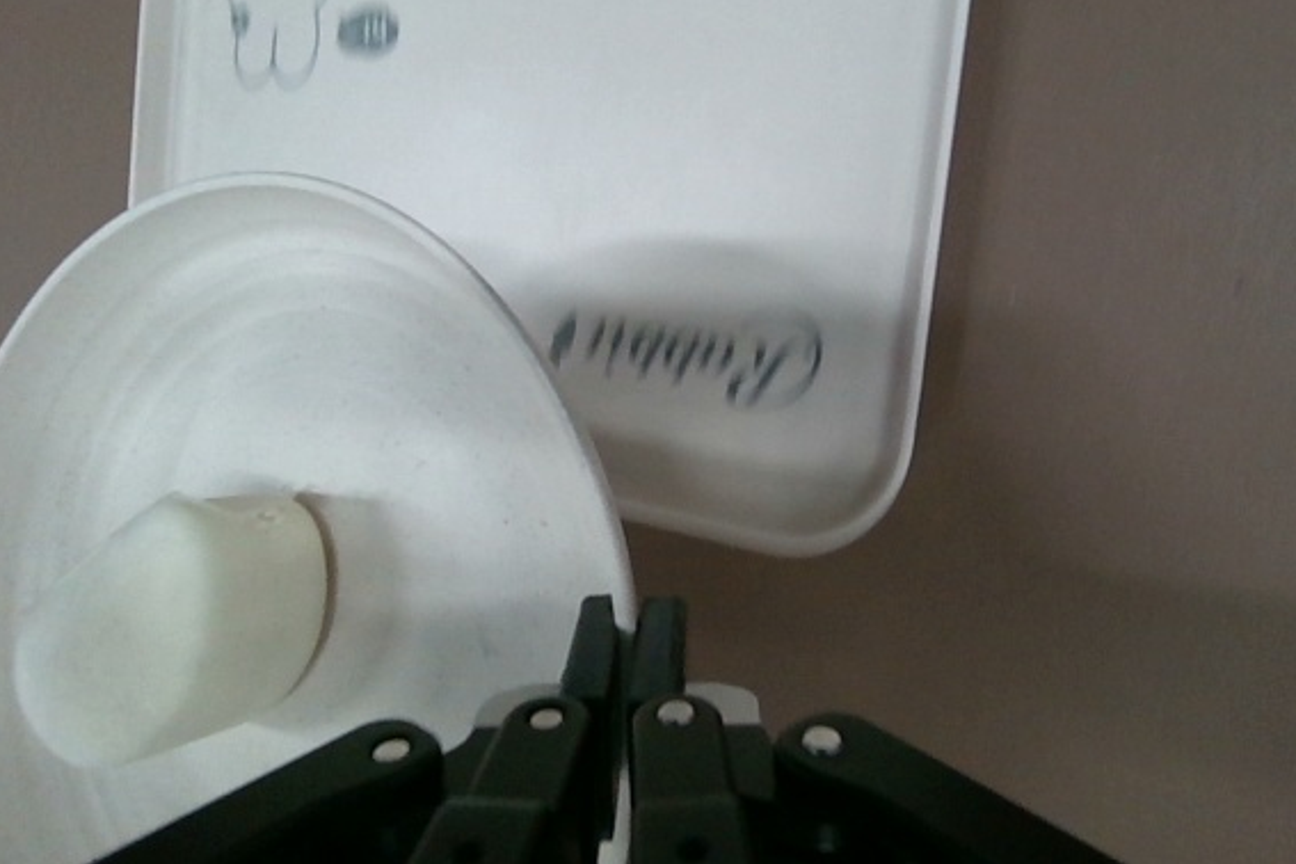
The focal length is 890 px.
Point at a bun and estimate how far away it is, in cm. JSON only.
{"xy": [174, 627], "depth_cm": 16.3}
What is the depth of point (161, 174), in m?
0.34
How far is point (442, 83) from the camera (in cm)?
28.5
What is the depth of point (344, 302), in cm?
18.9
